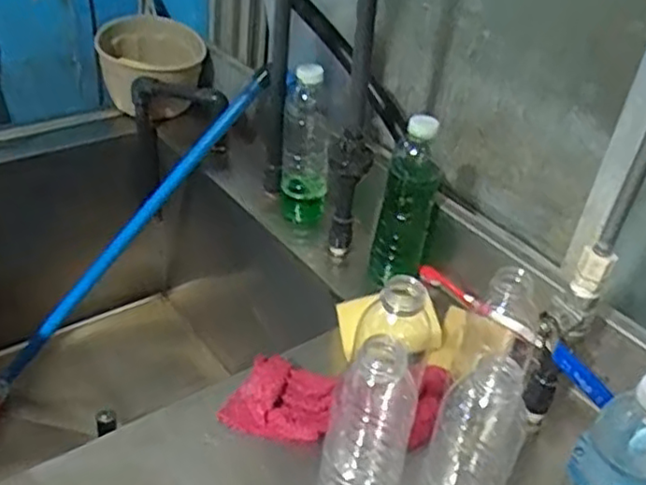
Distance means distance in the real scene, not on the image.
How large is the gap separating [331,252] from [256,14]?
22.63 inches

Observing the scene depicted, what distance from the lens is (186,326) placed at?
3.978ft

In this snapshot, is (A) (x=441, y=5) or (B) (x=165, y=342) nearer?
(A) (x=441, y=5)

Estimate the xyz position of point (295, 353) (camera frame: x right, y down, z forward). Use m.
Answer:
(-0.029, 0.118, 0.722)

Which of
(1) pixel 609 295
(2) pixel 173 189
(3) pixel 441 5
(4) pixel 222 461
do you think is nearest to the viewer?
(4) pixel 222 461

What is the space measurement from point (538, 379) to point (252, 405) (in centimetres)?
27.0

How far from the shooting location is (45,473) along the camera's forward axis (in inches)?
22.92

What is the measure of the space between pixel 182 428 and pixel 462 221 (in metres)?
0.39

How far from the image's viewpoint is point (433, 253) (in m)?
0.82

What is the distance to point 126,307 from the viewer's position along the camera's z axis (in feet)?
4.06

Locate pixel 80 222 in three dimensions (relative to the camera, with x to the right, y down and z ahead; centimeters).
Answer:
(-41.6, -3.4, 117.4)

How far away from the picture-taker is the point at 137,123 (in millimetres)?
1087

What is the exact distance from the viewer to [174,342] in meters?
1.21

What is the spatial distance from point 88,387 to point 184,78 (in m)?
0.53

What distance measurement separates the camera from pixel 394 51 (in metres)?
0.99

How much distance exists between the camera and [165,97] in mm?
1078

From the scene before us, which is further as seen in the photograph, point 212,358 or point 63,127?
point 212,358

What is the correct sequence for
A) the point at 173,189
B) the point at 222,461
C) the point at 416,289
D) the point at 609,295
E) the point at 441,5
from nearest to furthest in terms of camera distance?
the point at 416,289 → the point at 222,461 → the point at 609,295 → the point at 441,5 → the point at 173,189

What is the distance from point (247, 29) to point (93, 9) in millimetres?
265

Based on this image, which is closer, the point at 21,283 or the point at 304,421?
the point at 304,421

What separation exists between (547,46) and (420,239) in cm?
26.3

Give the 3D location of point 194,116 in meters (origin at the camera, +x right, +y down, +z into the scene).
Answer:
(-0.212, -0.209, 1.131)

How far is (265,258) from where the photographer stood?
126.3 centimetres
